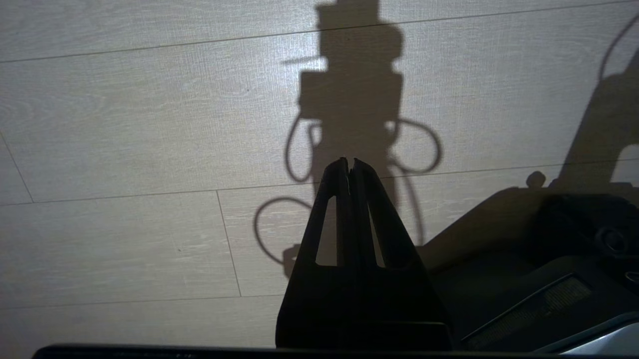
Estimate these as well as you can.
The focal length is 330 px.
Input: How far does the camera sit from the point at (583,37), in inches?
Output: Depth: 15.0 inches.
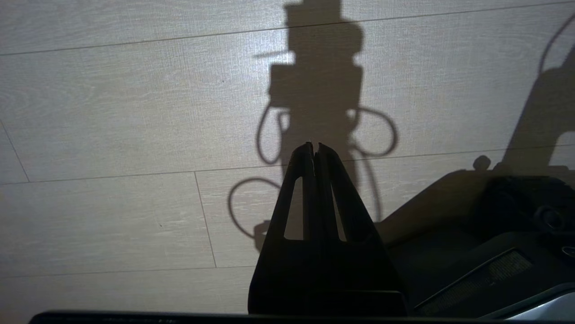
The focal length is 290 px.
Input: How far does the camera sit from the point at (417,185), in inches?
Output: Depth: 18.3 inches.
